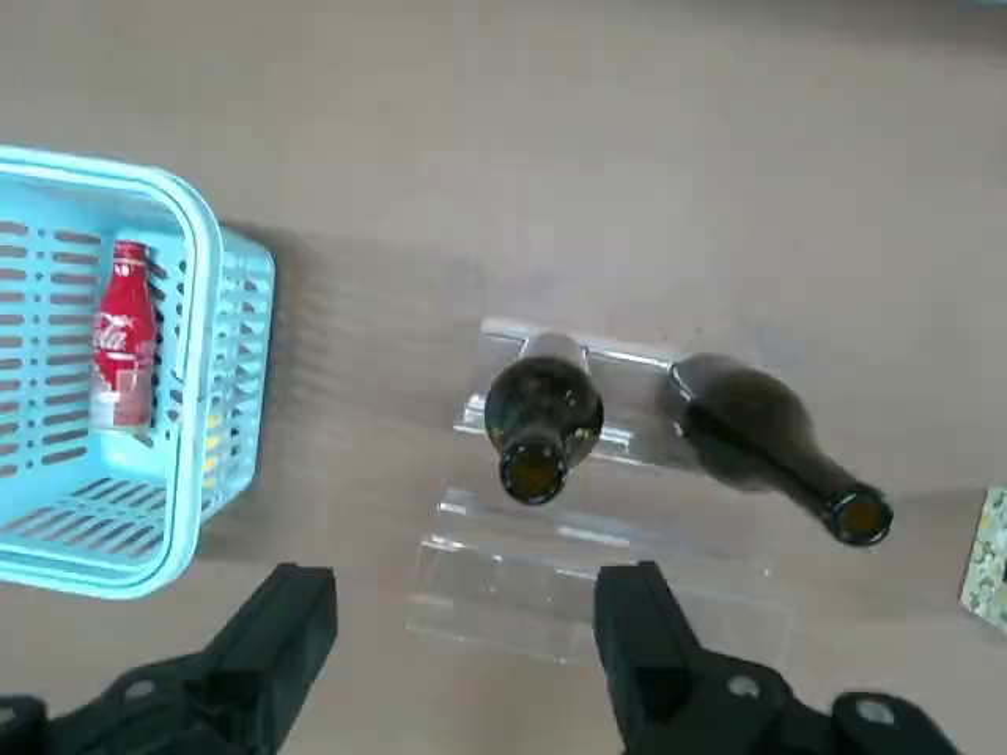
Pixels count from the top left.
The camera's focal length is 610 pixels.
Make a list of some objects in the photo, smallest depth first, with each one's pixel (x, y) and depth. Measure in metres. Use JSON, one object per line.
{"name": "dark glass bottle", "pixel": [543, 414], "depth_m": 0.323}
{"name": "dark glass bottle", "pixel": [745, 427], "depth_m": 0.378}
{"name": "light blue plastic basket", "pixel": [114, 516], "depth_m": 0.545}
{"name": "red Coca-Cola bottle", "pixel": [125, 332], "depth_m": 0.570}

